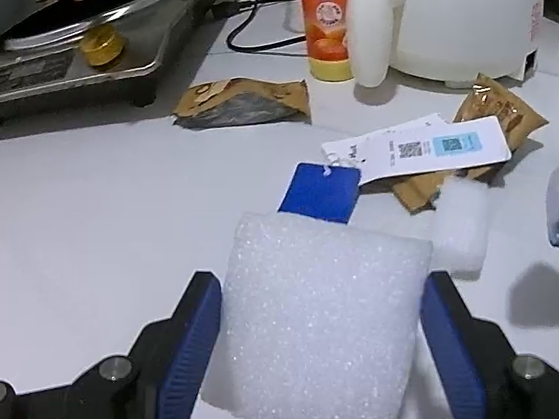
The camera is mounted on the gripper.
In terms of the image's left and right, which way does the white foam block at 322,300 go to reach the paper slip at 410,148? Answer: Right.
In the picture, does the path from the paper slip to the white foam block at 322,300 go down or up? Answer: Down.
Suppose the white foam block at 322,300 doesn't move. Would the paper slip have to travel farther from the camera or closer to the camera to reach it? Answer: Closer.
